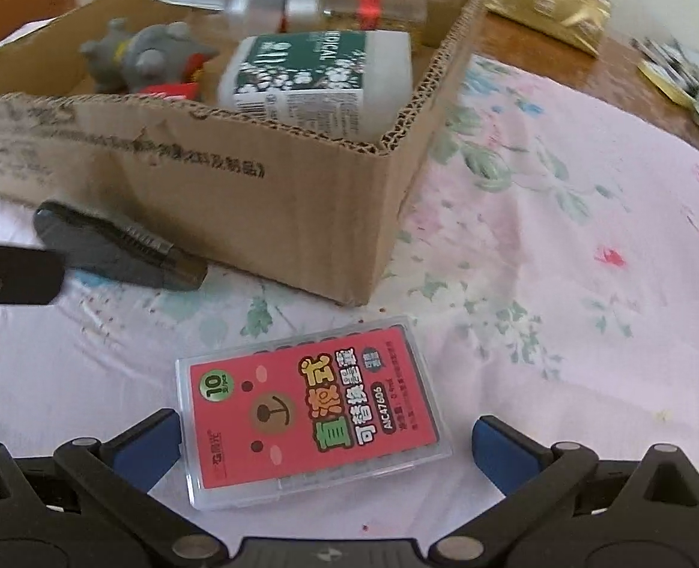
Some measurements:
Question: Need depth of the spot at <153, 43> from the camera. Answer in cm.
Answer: 20.5

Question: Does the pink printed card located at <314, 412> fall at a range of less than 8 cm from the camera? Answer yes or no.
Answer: No

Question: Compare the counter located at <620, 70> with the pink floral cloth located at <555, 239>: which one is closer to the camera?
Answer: pink floral cloth

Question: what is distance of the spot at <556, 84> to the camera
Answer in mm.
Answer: 315

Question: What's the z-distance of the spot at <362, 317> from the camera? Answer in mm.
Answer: 176

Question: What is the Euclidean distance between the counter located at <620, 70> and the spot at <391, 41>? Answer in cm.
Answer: 34.3

